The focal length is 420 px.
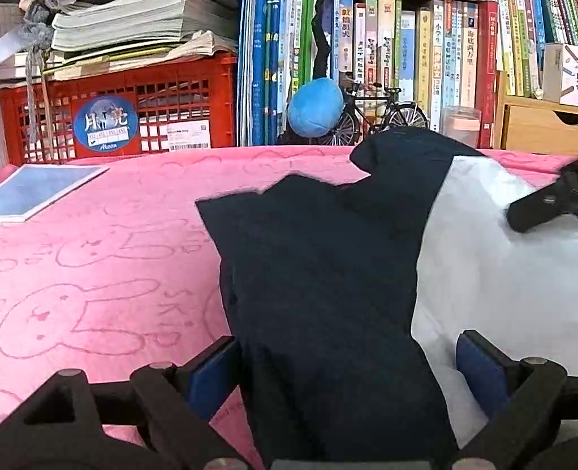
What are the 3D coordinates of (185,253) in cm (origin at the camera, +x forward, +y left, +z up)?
(28.1, 7.0, -1.2)

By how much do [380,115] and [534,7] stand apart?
1.029 ft

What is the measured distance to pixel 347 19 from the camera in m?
0.50

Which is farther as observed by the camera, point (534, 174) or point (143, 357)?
point (534, 174)

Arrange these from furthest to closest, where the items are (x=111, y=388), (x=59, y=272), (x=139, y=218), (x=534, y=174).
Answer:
1. (x=534, y=174)
2. (x=139, y=218)
3. (x=59, y=272)
4. (x=111, y=388)

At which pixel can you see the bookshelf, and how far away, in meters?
(466, 47), 0.512 meters

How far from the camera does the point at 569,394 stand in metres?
0.07

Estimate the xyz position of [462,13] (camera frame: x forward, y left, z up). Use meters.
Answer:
(0.496, -0.231, 0.312)

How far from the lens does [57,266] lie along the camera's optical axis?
27.1 centimetres

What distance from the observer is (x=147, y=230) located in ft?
1.06

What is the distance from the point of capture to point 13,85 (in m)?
0.48

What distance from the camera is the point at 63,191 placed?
16.91 inches

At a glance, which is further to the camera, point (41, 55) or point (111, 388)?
point (41, 55)

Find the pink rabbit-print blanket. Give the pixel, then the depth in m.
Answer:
(70, 285), 0.245 m

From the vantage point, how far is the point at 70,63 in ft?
1.49

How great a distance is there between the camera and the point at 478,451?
0.06 meters

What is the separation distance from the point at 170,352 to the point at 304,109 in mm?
371

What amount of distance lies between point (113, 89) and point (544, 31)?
2.079ft

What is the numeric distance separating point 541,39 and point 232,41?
462 millimetres
